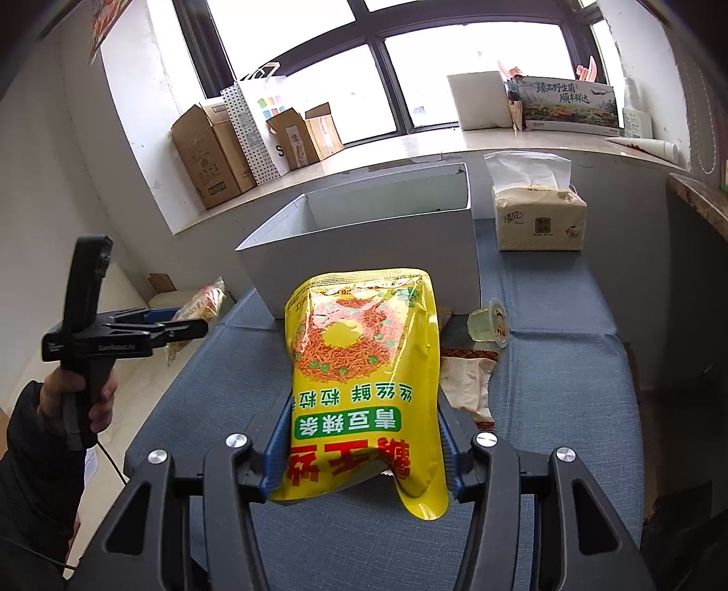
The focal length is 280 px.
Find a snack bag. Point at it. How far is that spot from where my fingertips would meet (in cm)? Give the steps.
Where the fingertips would meet: at (361, 391), depth ≈ 12.9 cm
Snack bag: at (362, 339), depth ≈ 10.6 cm
Ahead = object depth - fingertip depth = 10.6 - 12.9 = -2.3 cm
Right of the fingertips ≈ 0.0 cm
Down from the fingertips ≈ -2.7 cm
Straight-line distance = √(ahead² + right² + down²) = √((-2.3)² + 0.0² + (-2.7)²) = 3.5 cm
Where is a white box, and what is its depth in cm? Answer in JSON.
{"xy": [410, 218], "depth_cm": 23.8}
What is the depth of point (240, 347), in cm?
37.7
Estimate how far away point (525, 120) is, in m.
0.492
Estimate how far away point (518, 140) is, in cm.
40.3
